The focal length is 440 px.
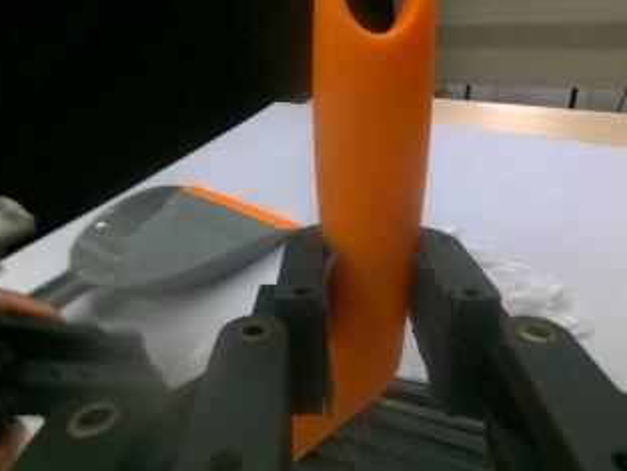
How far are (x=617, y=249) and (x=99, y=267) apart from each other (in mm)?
377

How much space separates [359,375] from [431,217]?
0.244 meters

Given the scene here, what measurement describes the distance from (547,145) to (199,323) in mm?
317

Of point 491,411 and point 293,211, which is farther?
point 293,211

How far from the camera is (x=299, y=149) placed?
487 millimetres

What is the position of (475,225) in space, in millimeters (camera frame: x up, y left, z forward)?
(7, -116, 307)

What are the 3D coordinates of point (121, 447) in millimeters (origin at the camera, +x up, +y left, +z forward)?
(-26, 23, 53)

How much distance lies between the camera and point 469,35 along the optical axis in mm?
1396

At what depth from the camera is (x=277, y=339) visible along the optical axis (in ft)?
0.225

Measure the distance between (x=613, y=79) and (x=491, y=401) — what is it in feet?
4.845

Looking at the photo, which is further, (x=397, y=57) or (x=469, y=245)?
(x=469, y=245)

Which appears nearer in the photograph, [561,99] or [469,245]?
[469,245]

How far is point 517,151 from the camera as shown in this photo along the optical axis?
368 millimetres

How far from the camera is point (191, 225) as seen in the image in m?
0.408

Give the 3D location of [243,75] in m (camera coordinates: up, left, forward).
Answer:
(0.312, 0.136, 0.850)

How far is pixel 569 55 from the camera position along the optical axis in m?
1.241

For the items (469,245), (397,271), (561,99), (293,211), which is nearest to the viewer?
(397,271)

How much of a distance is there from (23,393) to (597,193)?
0.346m

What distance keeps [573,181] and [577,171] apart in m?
0.015

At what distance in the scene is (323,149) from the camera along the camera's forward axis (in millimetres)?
90

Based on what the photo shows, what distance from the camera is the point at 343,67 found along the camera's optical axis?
0.273 ft

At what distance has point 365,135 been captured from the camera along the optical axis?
85 mm

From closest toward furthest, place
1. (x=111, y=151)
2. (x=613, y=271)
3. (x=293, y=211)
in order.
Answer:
(x=613, y=271)
(x=293, y=211)
(x=111, y=151)
